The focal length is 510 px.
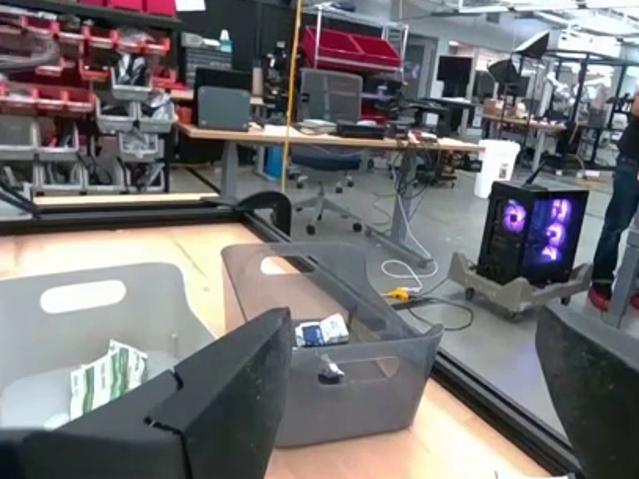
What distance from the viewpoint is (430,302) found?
2424 mm

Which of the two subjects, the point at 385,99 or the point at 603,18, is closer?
the point at 385,99

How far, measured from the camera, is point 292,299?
1.670ft

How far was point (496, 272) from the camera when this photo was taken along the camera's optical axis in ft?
7.580

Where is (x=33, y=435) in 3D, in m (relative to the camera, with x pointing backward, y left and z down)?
(-0.037, 0.020, 0.014)

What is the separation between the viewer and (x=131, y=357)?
408 millimetres

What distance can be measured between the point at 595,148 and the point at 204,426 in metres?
4.711

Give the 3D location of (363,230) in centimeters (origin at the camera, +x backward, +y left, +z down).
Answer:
(-329.5, -29.4, -6.1)

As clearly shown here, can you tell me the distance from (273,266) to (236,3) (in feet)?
11.549

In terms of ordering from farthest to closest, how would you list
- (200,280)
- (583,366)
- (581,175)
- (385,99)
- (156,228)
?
(581,175) → (385,99) → (156,228) → (200,280) → (583,366)

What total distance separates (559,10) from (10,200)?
198.60 inches

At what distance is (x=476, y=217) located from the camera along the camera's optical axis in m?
3.897

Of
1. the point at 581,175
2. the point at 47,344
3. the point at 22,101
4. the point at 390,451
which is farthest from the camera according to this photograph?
the point at 581,175

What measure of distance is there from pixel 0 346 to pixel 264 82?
3316mm

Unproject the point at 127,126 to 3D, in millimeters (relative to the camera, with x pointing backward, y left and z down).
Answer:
(-2263, 822, -490)

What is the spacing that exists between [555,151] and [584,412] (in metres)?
4.699

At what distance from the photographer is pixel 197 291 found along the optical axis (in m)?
0.575

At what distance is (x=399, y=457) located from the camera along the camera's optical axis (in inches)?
13.77

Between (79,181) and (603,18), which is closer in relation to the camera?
(79,181)

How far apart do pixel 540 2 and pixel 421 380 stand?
201.42 inches

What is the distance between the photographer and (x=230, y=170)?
273.5 cm

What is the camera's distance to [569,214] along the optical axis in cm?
228.9
